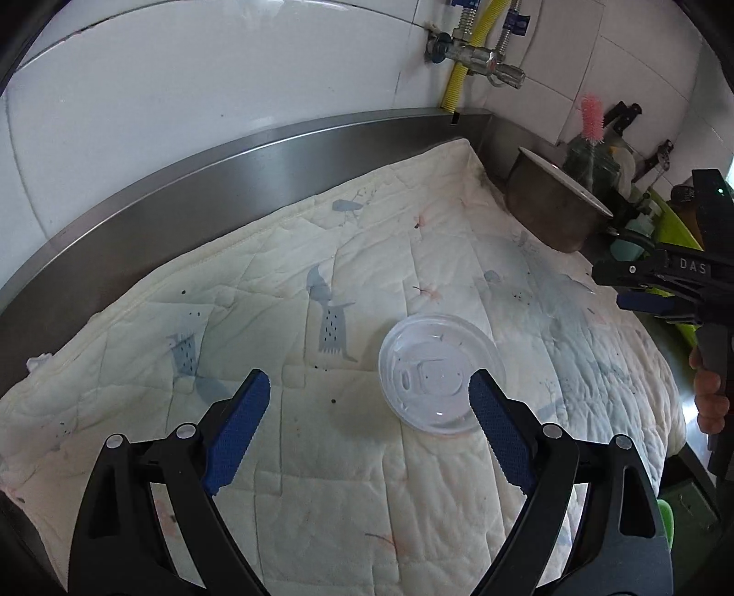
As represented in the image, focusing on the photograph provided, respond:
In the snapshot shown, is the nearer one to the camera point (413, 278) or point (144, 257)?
point (144, 257)

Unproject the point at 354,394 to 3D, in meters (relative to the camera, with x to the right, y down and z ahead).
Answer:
(-0.010, 0.065, 0.181)

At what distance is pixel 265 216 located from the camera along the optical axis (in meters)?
0.191

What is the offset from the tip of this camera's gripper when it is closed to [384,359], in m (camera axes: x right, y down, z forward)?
(0.010, 0.009, 0.062)

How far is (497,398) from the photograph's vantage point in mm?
87

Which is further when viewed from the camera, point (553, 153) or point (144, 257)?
point (553, 153)

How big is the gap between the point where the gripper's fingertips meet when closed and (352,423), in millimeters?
61

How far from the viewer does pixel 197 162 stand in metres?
0.133

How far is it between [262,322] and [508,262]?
10.70 inches

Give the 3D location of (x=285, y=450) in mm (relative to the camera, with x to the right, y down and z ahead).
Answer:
(-51, 94, 148)

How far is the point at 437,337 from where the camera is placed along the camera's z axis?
8.68 inches

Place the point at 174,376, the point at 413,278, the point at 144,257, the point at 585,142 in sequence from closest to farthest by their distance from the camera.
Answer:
the point at 144,257 → the point at 174,376 → the point at 413,278 → the point at 585,142

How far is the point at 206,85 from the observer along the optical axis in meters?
0.111

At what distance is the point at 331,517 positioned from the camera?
4.99 inches

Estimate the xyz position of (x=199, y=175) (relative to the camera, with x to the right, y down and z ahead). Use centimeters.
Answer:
(-9.8, -6.9, 13.1)

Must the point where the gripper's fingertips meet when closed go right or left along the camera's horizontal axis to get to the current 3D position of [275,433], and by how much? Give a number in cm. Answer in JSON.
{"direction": "left", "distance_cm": 5.9}

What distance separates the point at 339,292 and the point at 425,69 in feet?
0.918

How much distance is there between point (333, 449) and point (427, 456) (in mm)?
61

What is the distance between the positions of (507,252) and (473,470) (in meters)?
0.255

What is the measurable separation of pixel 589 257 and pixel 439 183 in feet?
1.013

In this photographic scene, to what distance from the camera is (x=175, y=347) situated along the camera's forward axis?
16.0 cm

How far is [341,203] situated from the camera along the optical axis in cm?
24.5

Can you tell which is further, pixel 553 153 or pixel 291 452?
pixel 553 153

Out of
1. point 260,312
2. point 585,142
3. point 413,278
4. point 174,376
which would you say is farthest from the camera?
point 585,142

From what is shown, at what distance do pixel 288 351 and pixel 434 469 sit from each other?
12.8cm

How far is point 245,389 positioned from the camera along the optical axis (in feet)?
0.304

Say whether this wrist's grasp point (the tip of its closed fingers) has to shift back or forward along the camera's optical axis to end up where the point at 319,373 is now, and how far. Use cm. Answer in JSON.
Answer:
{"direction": "forward", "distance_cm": 5.5}
